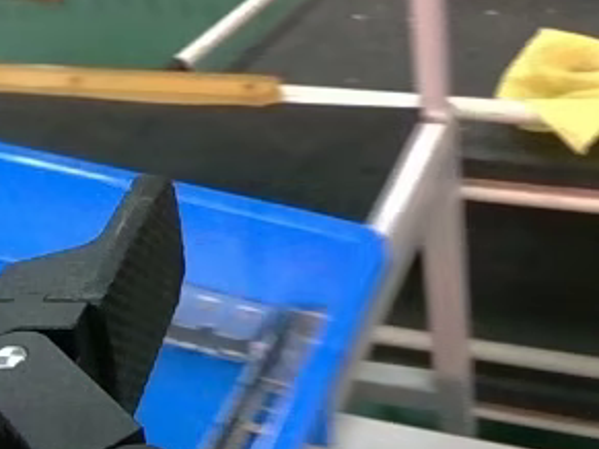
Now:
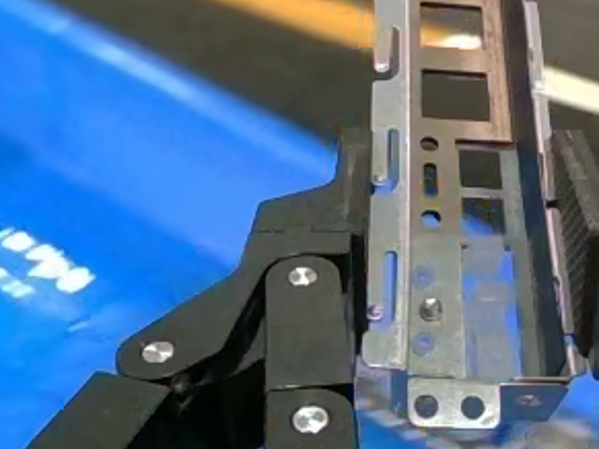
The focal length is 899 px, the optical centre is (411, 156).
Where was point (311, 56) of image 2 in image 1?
[130, 120]
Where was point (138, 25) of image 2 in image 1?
out of view
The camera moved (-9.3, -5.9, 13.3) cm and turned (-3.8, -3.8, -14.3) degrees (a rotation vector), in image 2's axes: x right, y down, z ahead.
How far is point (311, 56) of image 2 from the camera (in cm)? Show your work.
Same point in image 1: (130, 120)
Lens distortion: small
With the camera's turn undone = (130, 120) rotated by (3.8, 3.8, 14.3) degrees = (216, 1)
Shift in x = 216 - 311 = -95 px
Pixels from centre = 216 - 411 = -195 px
Depth = (focal length * move right - pixels from centre * move ahead) / shift = (899 * (-9.3) - (-195) * 13.3) / (-95) = (-8360.7 - (-2593.5)) / (-95) = -5767.2 / (-95) = 60.7 cm
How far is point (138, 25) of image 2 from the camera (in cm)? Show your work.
Same point in image 1: out of view, so can't triangulate
Depth ≈ 60.9 cm
